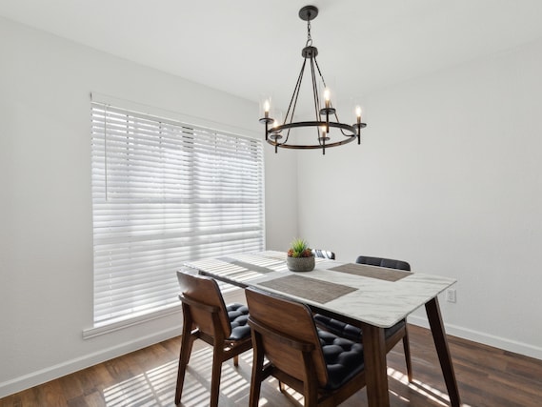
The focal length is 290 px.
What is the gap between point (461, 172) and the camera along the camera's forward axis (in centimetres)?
258

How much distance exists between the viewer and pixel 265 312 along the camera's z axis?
1.30 meters

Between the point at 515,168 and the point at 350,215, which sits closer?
the point at 515,168

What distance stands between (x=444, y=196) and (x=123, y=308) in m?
2.99

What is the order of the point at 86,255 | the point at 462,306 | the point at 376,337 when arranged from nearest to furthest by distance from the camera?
1. the point at 376,337
2. the point at 86,255
3. the point at 462,306

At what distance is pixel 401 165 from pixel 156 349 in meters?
2.86

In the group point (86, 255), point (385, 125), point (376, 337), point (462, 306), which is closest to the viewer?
point (376, 337)

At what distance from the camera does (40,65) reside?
2.03m

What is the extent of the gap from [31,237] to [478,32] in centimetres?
348

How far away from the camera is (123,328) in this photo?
236 cm

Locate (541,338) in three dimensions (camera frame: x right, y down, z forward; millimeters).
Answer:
(2087, 1043, 2221)

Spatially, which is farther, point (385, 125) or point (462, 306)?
point (385, 125)

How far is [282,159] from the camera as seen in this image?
3.75m

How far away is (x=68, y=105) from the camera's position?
7.00 feet

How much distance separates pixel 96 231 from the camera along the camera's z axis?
7.43 ft

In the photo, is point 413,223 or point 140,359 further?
point 413,223

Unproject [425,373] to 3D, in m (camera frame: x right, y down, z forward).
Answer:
(1.10, 1.21, 2.05)

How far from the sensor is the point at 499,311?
2.40 metres

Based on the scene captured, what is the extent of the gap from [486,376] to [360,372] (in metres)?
1.36

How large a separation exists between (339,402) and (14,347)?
2.08m

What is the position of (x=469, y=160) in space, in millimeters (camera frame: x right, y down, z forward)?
(1745, -377, 2539)

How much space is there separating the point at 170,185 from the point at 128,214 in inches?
18.2

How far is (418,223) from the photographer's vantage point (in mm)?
2834
